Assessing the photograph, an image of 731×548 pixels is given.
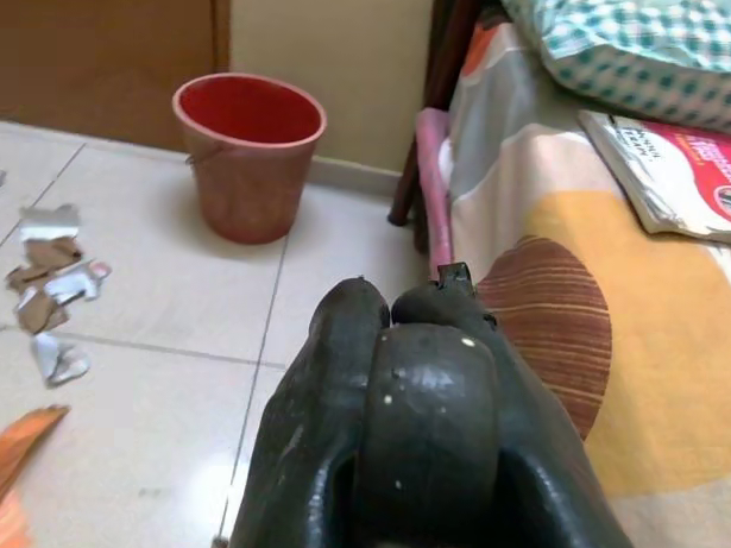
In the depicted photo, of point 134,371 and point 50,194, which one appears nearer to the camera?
point 134,371

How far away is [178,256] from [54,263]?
0.237 meters

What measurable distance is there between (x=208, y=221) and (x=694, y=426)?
1.001 meters

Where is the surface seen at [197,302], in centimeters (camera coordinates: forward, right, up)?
(99.5, -33.9, -5.8)

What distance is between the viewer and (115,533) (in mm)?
706

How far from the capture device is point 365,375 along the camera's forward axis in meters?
0.068

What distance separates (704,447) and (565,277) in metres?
0.174

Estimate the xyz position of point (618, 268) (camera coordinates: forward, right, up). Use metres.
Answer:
(0.439, 0.228, 0.005)

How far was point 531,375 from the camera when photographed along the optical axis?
0.073 meters

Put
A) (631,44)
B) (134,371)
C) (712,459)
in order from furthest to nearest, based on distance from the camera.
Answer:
1. (134,371)
2. (631,44)
3. (712,459)

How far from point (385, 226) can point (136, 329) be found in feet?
2.064

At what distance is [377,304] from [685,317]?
0.417m

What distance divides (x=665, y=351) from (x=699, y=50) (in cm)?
38.3

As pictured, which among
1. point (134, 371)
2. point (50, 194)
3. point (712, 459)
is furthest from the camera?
point (50, 194)

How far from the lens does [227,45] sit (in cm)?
108.0

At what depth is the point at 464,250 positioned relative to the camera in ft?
2.250

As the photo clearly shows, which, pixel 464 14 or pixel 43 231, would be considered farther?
pixel 43 231

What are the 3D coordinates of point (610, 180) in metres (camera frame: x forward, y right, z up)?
(0.514, 0.259, 0.099)

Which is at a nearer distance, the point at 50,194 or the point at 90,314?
the point at 90,314

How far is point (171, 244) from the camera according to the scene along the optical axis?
108.6cm

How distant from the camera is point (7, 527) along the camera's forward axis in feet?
2.234

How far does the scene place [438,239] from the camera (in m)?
0.753

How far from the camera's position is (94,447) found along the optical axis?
0.777 m
